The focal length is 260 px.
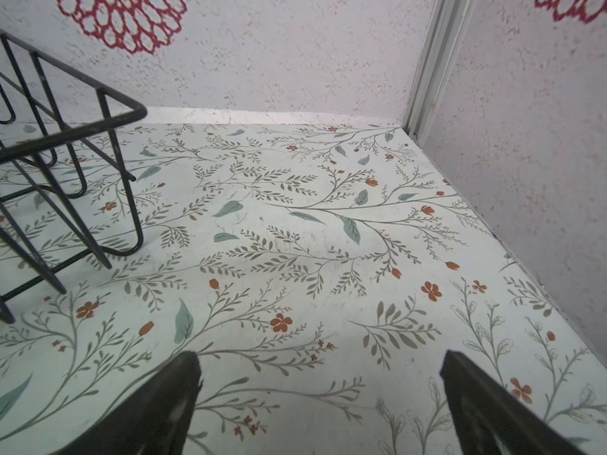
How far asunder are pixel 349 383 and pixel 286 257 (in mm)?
106

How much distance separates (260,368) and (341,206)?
6.77 inches

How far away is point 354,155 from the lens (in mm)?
360

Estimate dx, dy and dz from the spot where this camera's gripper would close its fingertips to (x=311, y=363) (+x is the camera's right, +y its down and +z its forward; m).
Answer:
(0.000, 0.036, 0.076)

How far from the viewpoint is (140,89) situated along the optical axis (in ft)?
1.36

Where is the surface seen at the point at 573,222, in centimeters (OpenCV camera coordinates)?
(27.4, -0.5, 23.7)

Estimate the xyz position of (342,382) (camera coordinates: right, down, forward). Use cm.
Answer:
(2.6, 9.3, 16.3)

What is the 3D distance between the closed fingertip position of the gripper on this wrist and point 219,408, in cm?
9.6

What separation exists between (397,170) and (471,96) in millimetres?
164

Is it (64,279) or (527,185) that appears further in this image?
(527,185)

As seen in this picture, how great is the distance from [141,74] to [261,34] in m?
0.19

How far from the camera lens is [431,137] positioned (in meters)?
0.46

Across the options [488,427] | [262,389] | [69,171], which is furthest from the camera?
[69,171]

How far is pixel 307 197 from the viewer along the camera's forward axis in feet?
0.96

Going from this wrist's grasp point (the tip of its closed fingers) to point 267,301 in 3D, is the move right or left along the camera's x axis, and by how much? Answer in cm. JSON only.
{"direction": "left", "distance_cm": 3.4}

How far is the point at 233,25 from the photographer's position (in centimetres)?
37.2

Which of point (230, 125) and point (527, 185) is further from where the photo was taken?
point (230, 125)

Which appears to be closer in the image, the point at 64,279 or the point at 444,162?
the point at 64,279

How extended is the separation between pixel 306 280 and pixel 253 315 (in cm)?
4.9

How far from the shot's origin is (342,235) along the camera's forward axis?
0.825 feet

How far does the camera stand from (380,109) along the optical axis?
1.547 ft

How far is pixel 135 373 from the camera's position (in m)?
0.17

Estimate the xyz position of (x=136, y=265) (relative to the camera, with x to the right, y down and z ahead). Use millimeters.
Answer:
(-138, 29, 223)

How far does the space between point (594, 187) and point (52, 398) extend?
0.44m

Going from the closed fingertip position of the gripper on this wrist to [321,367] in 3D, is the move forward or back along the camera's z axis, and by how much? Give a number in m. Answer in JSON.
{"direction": "forward", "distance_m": 0.074}

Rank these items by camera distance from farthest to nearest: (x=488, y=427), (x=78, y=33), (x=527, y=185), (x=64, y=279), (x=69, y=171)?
1. (x=78, y=33)
2. (x=69, y=171)
3. (x=527, y=185)
4. (x=64, y=279)
5. (x=488, y=427)

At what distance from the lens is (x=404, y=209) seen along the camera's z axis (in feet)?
0.93
